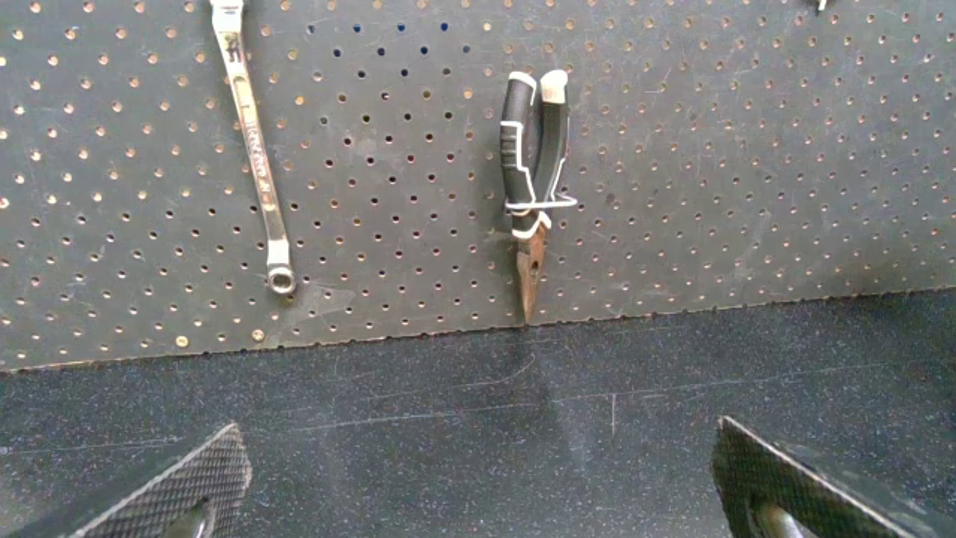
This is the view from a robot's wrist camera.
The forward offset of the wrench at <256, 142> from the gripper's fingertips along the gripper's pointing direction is 21.4 centimeters.
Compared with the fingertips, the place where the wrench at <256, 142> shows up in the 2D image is higher.
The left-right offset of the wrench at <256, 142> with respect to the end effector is 14.1 centimeters to the left.
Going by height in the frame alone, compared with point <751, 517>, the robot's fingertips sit higher.
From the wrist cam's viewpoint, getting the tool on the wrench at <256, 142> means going up.
